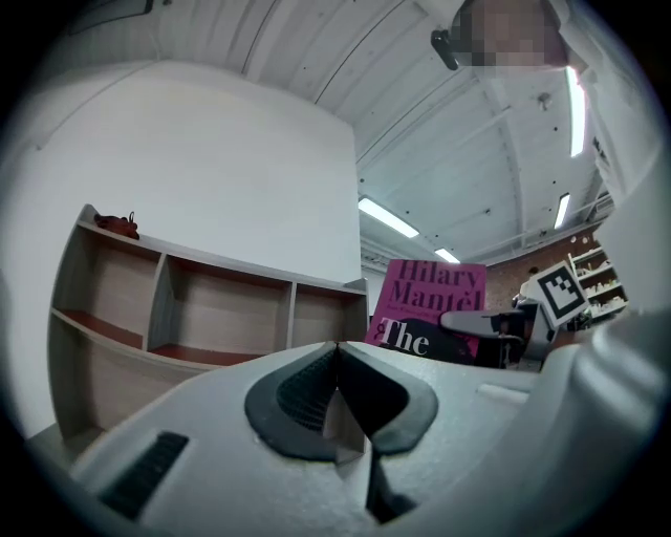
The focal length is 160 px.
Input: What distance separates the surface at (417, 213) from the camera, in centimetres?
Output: 240.8cm
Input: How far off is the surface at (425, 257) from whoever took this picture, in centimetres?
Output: 386.5cm
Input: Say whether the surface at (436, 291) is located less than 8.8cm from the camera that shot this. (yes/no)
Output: no
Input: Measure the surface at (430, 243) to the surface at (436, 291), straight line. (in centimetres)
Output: 366.0cm
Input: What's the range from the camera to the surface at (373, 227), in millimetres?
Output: 2821mm
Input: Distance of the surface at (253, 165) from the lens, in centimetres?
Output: 55.3cm
